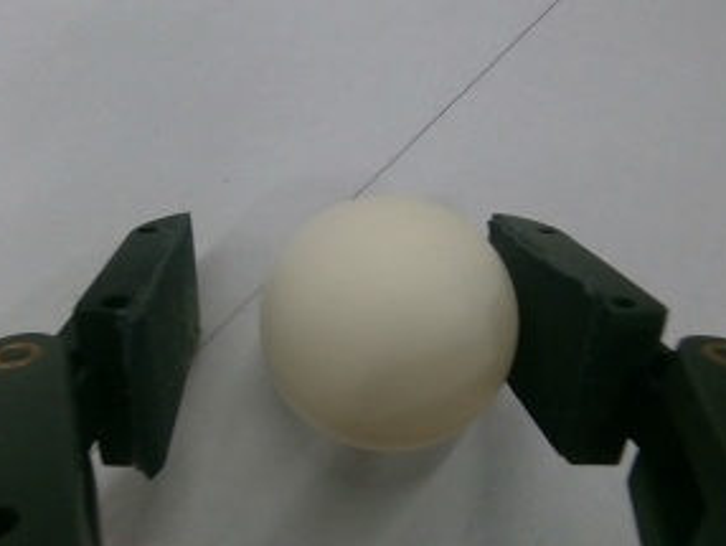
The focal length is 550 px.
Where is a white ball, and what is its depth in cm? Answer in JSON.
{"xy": [389, 326], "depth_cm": 7.3}
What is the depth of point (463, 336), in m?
0.074
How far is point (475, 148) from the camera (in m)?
0.119
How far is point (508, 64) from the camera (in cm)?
12.5
